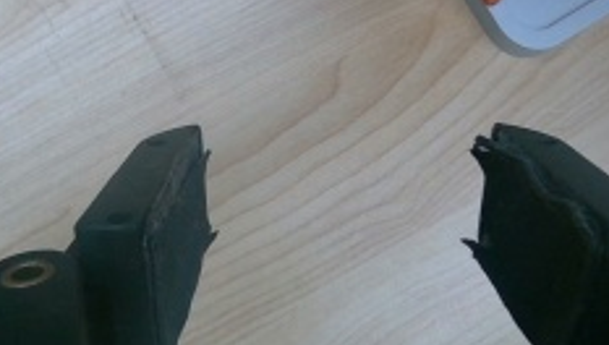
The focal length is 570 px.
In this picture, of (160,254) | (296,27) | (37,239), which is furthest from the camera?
(296,27)

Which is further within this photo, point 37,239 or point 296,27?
point 296,27

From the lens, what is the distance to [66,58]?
247 millimetres

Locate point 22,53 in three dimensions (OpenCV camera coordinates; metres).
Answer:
(-0.122, -0.052, 0.246)

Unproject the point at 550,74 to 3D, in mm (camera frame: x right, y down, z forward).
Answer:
(117, -47, 269)

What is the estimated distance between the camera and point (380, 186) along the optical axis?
0.255 meters

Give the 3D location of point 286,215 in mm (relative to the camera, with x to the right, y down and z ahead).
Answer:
(-8, 19, 250)

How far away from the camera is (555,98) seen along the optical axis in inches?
10.55

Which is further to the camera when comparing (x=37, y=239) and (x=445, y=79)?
(x=445, y=79)

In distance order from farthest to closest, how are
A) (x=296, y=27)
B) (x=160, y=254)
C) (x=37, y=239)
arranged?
(x=296, y=27) → (x=37, y=239) → (x=160, y=254)

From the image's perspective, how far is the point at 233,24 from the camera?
256 millimetres

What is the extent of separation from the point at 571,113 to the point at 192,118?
17.7 cm

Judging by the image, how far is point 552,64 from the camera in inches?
10.62

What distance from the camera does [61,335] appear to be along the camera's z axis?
0.207ft

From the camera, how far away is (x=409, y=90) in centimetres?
26.1

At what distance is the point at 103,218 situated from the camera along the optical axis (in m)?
0.079

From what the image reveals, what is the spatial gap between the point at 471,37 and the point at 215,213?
0.473ft

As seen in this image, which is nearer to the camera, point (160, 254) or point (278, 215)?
point (160, 254)

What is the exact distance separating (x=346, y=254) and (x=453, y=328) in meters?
0.059

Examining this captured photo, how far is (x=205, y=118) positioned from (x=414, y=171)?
0.097 m

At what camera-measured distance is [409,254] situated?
0.254 meters

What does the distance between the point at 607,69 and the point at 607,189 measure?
21.8cm

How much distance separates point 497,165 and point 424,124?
0.158 meters
